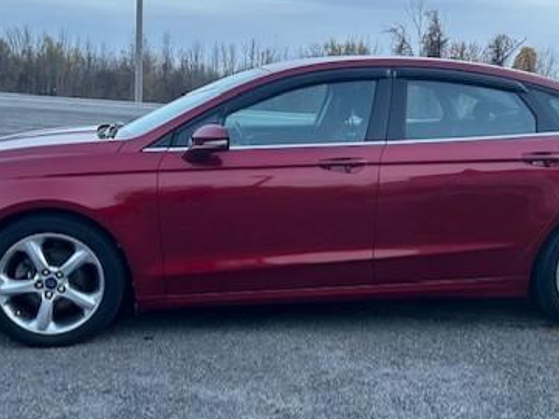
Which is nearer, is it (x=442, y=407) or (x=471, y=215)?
(x=442, y=407)

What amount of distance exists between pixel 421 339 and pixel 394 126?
1228mm

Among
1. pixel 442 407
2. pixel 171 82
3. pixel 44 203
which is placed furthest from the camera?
pixel 171 82

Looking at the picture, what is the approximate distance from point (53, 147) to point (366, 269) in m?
1.88

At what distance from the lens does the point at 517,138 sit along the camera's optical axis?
5424mm

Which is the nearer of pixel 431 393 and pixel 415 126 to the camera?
pixel 431 393

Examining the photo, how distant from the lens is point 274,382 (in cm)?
454

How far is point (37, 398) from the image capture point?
432 centimetres

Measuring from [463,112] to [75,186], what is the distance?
226cm

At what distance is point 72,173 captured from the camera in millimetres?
5077

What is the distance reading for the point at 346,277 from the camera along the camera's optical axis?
531 cm

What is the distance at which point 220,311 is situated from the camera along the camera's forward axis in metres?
5.77

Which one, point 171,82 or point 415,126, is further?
point 171,82

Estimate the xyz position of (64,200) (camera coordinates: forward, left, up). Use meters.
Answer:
(5.03, 1.14, 0.05)

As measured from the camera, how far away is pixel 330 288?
17.5ft

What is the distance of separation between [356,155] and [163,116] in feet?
3.87

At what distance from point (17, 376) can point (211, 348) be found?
101cm

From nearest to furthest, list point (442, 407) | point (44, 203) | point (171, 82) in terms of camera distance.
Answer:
point (442, 407)
point (44, 203)
point (171, 82)

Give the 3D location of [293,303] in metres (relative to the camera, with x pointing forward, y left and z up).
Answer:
(5.73, -0.09, -0.58)

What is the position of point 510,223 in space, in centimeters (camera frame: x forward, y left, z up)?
(537, -134, -8)

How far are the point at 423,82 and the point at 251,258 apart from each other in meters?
1.46

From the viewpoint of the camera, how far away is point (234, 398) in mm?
4330

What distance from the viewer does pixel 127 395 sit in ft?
14.3
